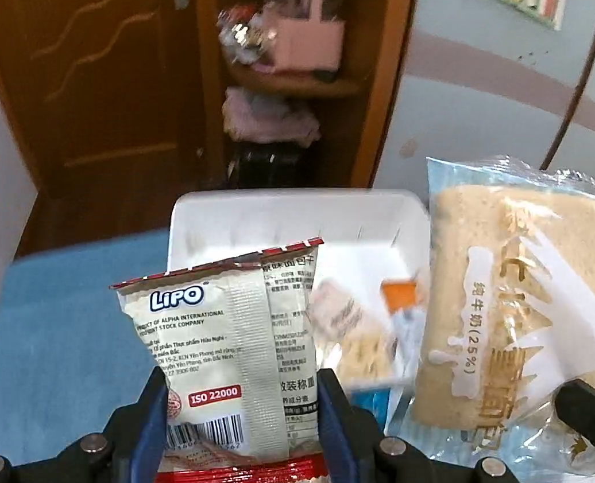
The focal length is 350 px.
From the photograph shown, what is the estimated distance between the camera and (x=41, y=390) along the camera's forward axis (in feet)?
0.981

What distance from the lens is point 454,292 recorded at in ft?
0.456

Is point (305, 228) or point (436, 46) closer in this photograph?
point (305, 228)

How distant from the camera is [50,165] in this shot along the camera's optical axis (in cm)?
130.0

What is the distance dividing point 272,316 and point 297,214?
35.4cm

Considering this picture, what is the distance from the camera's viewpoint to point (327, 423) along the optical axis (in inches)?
3.72

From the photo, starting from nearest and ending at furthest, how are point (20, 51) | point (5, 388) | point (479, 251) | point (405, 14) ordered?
point (479, 251), point (5, 388), point (405, 14), point (20, 51)

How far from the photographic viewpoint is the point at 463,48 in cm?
71.8

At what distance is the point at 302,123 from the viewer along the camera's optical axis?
111.9 cm

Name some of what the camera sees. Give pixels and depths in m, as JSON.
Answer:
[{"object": "brown wooden door", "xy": [103, 43], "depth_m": 1.020}, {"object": "blue textured tablecloth", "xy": [51, 336], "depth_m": 0.347}]

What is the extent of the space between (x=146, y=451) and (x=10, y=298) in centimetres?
47.0

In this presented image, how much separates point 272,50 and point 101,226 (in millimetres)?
1007

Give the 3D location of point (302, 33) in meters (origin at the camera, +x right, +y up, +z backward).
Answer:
(0.035, 0.524, -0.780)

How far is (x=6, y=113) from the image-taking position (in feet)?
3.352

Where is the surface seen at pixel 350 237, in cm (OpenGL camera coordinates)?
(7.6, 0.7, -50.2)

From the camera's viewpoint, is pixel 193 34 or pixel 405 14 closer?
pixel 405 14

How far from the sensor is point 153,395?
0.295ft

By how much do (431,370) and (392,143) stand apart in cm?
86.3
